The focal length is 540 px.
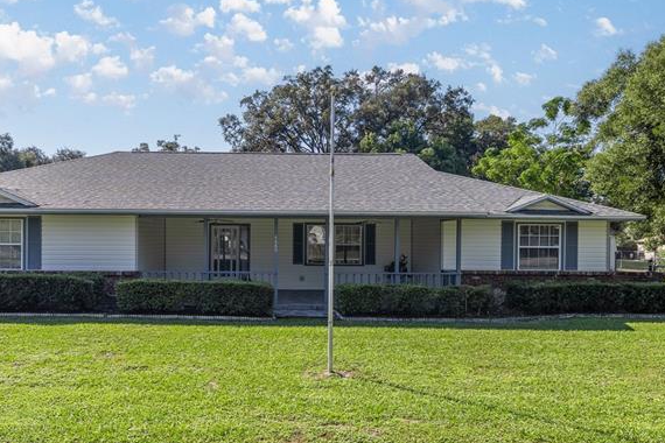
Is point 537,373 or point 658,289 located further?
point 658,289

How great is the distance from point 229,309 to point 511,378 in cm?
648

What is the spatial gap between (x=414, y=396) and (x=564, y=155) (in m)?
25.0

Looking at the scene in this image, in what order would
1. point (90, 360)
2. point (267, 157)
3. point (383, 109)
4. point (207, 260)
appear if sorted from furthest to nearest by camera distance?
1. point (383, 109)
2. point (267, 157)
3. point (207, 260)
4. point (90, 360)

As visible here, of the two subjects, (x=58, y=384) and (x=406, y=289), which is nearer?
(x=58, y=384)

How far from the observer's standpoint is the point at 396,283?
42.9ft

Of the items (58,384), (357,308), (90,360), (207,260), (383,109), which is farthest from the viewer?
(383,109)

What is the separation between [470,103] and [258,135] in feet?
51.3

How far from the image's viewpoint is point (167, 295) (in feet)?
38.7

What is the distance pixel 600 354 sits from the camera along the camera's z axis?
360 inches

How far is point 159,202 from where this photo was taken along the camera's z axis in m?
13.5

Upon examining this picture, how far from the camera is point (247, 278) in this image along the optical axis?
47.1 feet

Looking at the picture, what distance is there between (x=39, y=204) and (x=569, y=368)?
1184cm

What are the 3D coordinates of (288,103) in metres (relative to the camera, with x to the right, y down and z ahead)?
(-3.46, -8.81, 40.63)

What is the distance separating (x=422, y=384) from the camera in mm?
6990

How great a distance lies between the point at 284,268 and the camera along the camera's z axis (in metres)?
16.2

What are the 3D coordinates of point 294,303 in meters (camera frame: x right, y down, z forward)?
(-1.05, 2.17, 14.06)

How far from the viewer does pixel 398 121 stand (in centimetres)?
3841

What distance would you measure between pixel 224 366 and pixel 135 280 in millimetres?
5552

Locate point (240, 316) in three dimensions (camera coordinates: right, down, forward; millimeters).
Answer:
(-2101, 2151, 11928)

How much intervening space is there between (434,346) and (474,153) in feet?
110

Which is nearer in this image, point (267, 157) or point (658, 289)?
point (658, 289)

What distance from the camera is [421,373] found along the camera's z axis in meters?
7.51
